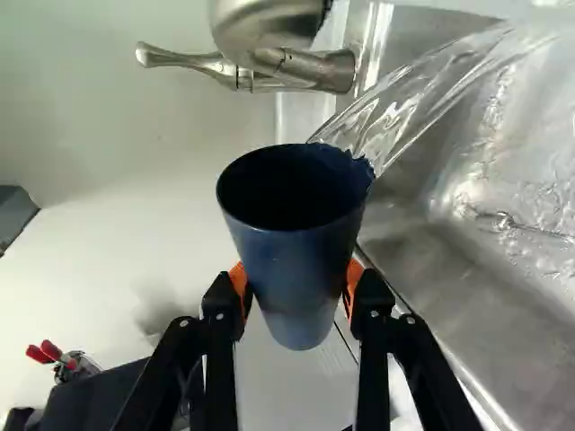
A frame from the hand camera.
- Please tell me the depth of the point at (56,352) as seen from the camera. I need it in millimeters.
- 406 mm
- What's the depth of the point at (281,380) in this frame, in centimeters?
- 42 cm
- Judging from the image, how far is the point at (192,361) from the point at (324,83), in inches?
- 13 in
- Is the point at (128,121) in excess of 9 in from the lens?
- yep
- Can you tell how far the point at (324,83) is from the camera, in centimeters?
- 30 cm
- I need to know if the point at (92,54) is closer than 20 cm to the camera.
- nope
